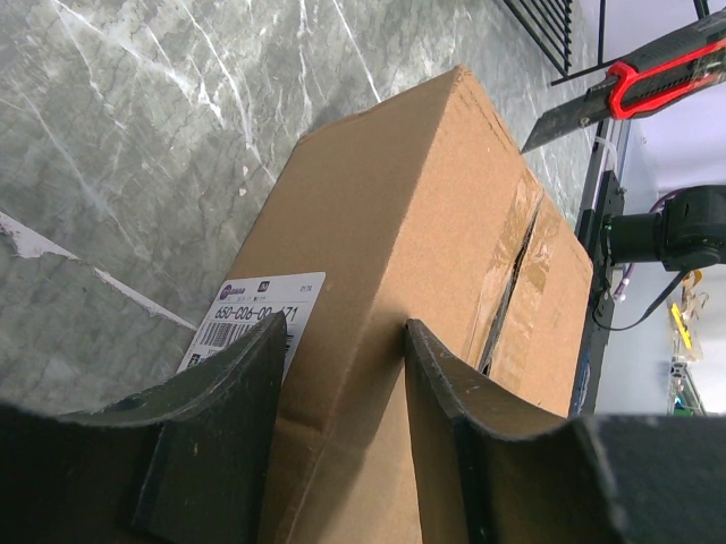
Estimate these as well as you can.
side-to-side offset of the black-and-red knife @ (684, 61) from fingertips
[1] left: 14.9 cm [2] right: 14.9 cm

2

Is the gripper to the left of the white barcode label @ (243, 303) in the image?
[1] No [2] Yes

1

i need the depth for the black-and-red knife @ (684, 61)
[1] 73.4 cm [2] 37.9 cm [3] 19.6 cm [4] 10.1 cm

3

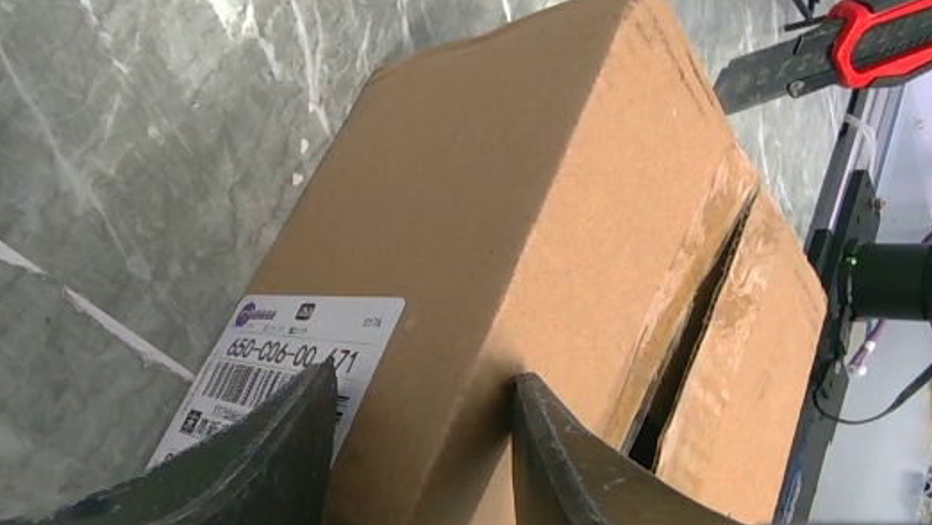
side-to-side offset of the white barcode label @ (277, 334) from fingertips
[1] left: 4.0 cm [2] right: 4.0 cm

1

Is the gripper to the left of the black-and-red knife @ (927, 13) in the image?
[1] No [2] Yes

2

i need the depth for the white barcode label @ (277, 334)
[1] 28.1 cm [2] 18.6 cm [3] 12.3 cm [4] 42.6 cm

2

